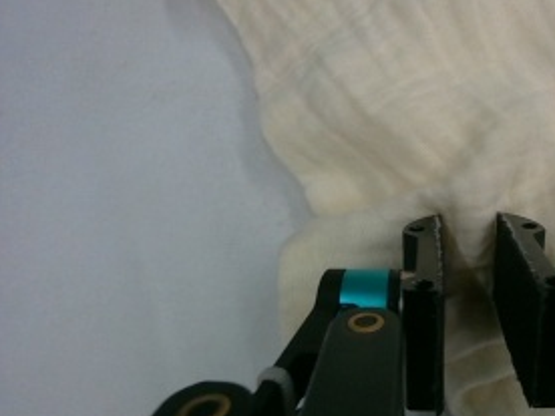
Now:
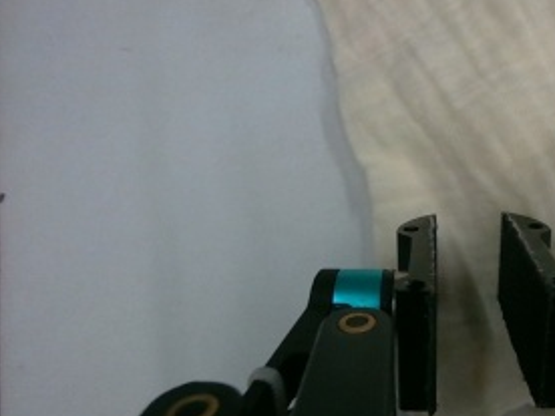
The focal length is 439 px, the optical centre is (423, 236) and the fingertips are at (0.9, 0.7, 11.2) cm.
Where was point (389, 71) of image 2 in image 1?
[301, 83]
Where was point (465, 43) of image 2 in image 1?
[372, 48]
